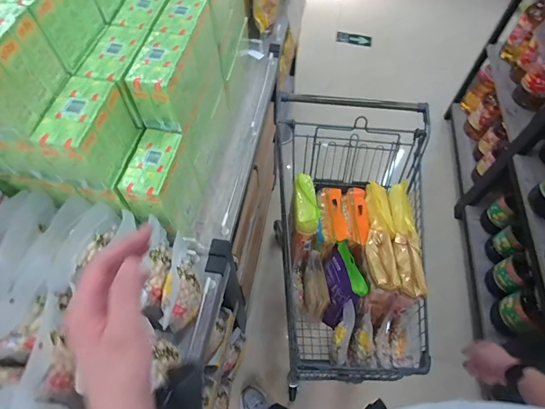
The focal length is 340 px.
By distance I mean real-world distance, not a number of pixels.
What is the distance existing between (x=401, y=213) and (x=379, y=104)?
0.384m

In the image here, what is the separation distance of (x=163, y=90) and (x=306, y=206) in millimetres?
550

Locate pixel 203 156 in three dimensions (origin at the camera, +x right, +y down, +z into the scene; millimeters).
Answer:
(-171, -123, 887)

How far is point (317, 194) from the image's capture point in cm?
118.0

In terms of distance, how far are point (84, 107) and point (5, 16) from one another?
0.142m

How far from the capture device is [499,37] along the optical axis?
1.906 m

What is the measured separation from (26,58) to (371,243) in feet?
2.740

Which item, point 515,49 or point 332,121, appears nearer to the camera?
point 332,121

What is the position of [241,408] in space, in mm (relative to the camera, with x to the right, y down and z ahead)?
(-123, 842, 1427)

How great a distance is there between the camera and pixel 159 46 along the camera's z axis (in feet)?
2.253

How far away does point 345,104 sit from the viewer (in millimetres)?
1173

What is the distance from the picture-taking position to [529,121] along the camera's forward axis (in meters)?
1.624

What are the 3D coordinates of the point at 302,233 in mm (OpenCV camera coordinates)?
(94, 88, 1020)

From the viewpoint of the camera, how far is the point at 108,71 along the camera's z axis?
25.19 inches

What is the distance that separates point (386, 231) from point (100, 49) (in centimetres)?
81.5

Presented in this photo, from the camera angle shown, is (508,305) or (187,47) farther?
(508,305)

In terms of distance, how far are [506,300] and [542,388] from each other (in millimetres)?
1064

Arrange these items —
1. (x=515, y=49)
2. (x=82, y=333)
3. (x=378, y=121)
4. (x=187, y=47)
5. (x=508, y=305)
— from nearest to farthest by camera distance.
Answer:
(x=82, y=333)
(x=187, y=47)
(x=378, y=121)
(x=508, y=305)
(x=515, y=49)

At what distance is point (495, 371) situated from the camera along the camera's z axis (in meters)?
0.674

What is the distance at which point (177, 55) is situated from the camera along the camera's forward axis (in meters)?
0.674

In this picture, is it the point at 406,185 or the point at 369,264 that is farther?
the point at 406,185

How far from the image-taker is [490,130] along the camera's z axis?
190.5cm

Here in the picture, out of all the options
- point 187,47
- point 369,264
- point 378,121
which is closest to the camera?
point 187,47
